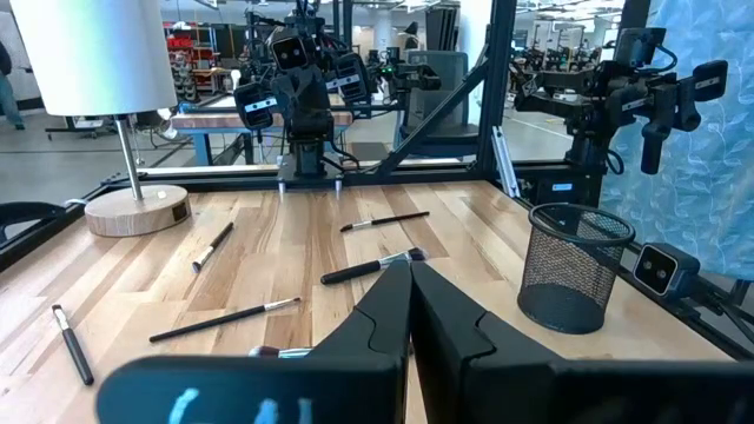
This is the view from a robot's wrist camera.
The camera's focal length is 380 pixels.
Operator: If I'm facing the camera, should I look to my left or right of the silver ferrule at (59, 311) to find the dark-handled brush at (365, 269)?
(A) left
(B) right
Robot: A
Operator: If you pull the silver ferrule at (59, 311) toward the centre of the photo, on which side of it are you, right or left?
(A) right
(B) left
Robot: A
